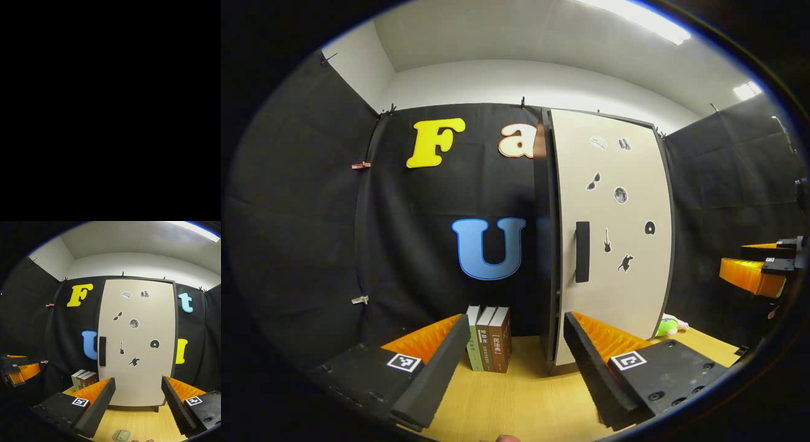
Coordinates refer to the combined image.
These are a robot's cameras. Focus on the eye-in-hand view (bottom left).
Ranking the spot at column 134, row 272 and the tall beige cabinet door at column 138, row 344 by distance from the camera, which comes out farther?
spot at column 134, row 272
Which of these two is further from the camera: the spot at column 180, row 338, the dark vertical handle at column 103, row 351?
spot at column 180, row 338
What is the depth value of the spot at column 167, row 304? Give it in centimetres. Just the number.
38.9
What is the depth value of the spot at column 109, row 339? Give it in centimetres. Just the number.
42.2
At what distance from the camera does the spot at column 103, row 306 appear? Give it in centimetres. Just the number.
43.7
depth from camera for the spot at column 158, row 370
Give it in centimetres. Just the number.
38.3
